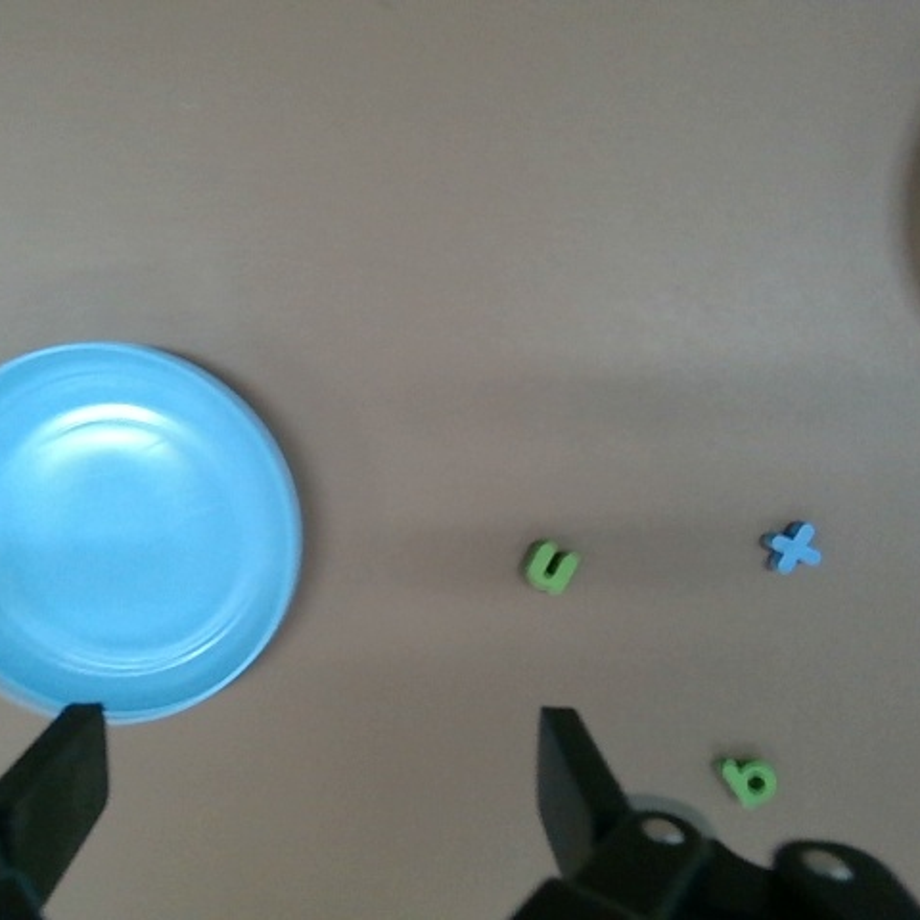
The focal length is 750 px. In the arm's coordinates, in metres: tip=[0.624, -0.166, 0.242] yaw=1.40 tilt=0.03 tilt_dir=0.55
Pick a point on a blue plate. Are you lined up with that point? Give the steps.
Blue plate: pixel (104, 535)
Where the gripper would land: (341, 533)
Error right in the picture ≈ -0.126 m
Error up in the picture ≈ 0.004 m
Picture right, in the arm's axes = (cos(yaw), sin(yaw)) = (cos(1.40), sin(1.40)) = (0.170, 0.985)
Picture up, in the arm's axes = (-sin(yaw), cos(yaw)) = (-0.985, 0.170)
Move = error right × picture right + error up × picture up = -0.126 × (0.170, 0.985) + 0.004 × (-0.985, 0.170) = (-0.025, -0.123) m
Goal = tip + move = (0.624, -0.166) + (-0.025, -0.123) = (0.599, -0.289) m
Length of the move = √((-0.025)² + (-0.123)²) = 0.126 m
Lined up (within 0.02 m)? 0.126 ≥ 0.02, so no
